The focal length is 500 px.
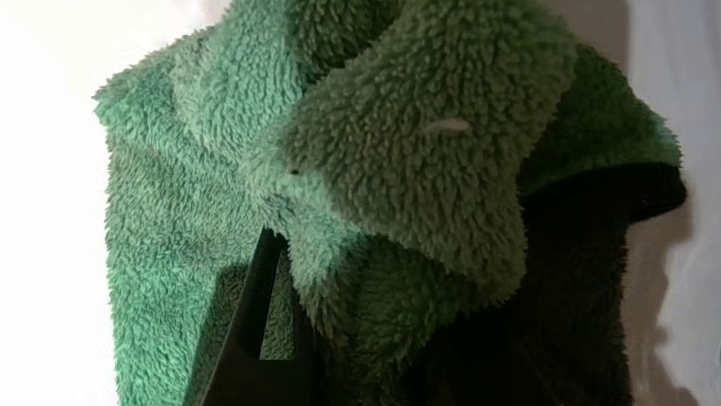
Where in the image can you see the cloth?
[407, 125]

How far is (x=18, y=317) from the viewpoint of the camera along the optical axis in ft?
0.458

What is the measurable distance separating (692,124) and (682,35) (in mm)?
26

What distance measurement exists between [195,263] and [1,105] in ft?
0.250

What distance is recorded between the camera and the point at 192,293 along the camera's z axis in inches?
4.70

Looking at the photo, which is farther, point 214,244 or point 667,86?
point 667,86

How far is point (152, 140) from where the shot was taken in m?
0.120

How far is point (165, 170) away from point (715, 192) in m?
0.158

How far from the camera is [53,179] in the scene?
5.38 inches

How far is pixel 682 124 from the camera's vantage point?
0.503 feet

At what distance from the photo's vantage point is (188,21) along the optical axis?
0.136 meters

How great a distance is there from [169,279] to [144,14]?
0.074 metres

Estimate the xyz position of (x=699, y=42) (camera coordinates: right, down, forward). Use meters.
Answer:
(0.095, -0.045, 0.151)

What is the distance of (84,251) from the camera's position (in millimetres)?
139

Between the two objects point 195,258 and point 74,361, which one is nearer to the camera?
point 195,258

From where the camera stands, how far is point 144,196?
12.3 centimetres

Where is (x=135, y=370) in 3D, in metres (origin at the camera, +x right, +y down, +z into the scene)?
(-0.058, 0.043, 0.122)
